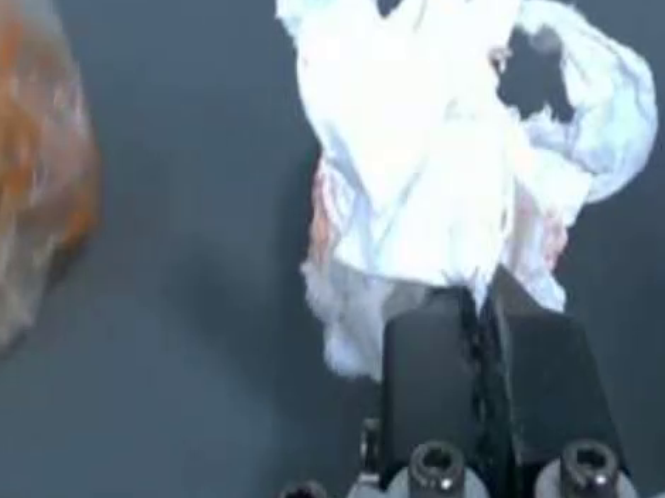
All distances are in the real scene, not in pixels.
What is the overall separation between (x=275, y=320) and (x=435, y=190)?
4.6cm

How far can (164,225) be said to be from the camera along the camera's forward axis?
0.525 ft

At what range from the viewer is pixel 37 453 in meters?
0.131

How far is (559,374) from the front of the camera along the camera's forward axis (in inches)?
4.12

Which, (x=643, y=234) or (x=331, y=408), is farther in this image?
(x=643, y=234)

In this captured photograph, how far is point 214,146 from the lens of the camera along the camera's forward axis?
17.5cm

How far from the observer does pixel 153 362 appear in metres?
0.142

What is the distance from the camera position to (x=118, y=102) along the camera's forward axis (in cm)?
18.0

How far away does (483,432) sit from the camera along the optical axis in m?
0.101

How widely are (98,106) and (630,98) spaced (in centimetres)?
12.6

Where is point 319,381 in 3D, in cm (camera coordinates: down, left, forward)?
(2.0, 0.3, 14.3)

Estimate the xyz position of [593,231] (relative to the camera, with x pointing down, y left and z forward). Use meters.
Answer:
(-0.004, -0.066, 0.167)

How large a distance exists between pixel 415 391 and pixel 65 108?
0.081 meters

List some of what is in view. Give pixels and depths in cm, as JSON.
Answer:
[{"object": "crumpled white tissue", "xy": [450, 156], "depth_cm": 12.2}]

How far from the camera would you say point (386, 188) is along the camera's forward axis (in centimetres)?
11.9

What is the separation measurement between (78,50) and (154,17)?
0.072ft

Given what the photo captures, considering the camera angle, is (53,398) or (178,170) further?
(178,170)

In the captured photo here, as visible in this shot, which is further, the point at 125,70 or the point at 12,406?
the point at 125,70
